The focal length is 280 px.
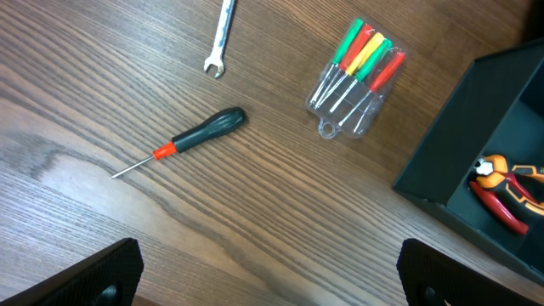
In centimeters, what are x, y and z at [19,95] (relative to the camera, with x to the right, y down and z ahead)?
(-24.0, -5.5, 25.9)

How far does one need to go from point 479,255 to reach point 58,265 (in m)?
0.48

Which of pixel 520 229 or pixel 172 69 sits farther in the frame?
pixel 520 229

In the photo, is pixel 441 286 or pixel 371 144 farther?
pixel 371 144

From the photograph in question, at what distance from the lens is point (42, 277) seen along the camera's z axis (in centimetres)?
27.7

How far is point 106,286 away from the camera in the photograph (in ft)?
0.25

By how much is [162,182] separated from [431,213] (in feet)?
0.98

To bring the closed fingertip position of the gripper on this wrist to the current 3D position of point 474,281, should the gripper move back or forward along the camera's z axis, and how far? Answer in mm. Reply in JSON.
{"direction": "back", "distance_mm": 32}

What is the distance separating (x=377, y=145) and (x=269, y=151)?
0.406 ft

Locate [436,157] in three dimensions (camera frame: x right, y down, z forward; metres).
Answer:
(0.171, 0.004, 0.286)

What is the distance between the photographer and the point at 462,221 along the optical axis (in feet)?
0.81

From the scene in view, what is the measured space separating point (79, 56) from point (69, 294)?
0.27 metres

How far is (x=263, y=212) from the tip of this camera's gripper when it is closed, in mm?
208

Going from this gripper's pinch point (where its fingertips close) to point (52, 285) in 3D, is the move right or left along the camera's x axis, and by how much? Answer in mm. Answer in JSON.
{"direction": "left", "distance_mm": 49}

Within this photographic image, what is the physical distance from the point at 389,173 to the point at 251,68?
19.5 cm

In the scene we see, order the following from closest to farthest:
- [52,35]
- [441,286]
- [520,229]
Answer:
[441,286]
[52,35]
[520,229]

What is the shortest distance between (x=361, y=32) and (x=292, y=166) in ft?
0.51

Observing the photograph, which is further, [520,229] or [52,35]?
[520,229]

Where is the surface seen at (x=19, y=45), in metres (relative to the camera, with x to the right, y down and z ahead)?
(-0.236, -0.101, 0.255)

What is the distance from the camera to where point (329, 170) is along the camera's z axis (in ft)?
1.00

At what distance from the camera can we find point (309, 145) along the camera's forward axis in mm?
301

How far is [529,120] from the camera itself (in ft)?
1.09

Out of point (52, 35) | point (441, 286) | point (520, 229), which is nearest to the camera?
point (441, 286)

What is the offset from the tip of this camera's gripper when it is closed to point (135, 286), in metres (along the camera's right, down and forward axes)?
(-0.044, 0.010, -0.005)

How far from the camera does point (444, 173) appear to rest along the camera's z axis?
0.863ft

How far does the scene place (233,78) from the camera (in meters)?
0.28

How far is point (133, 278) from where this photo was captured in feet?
0.30
